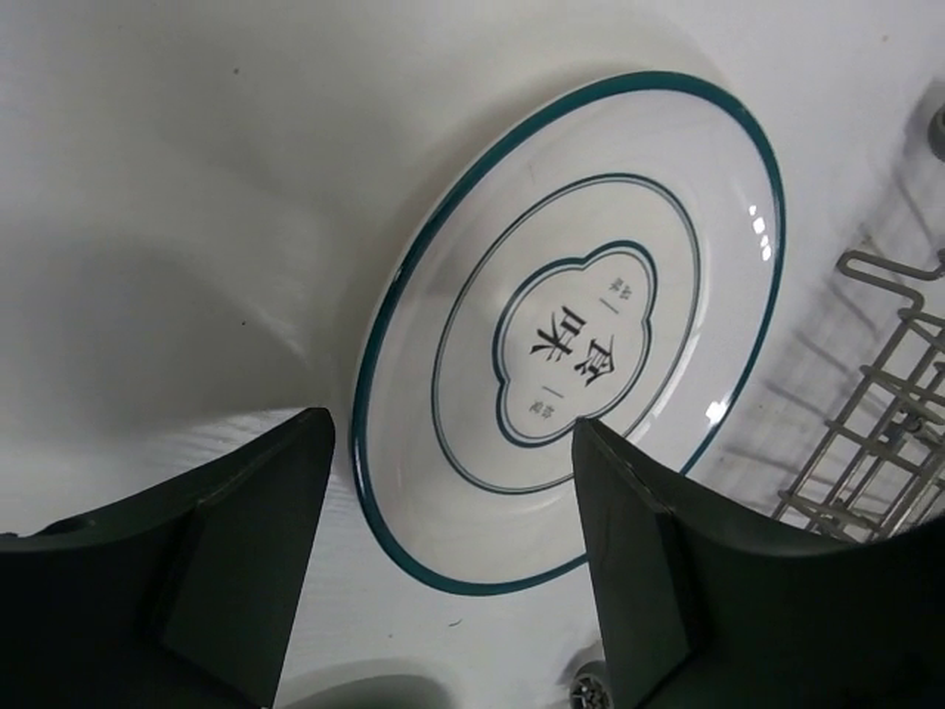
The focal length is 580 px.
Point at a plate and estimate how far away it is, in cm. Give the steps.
Position in the image: (592, 276)
Edge pixels: (424, 583), (709, 84)
Size in the image = √((709 - 424)² + (583 - 84)²) = 575 px
True size ≈ 17.5 cm
Distance = focal length · true size / size in the image = 580 · 17.5 / 575 = 17.7 cm
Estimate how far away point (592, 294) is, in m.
0.191
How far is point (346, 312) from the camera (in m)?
0.147
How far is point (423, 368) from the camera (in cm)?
16.7
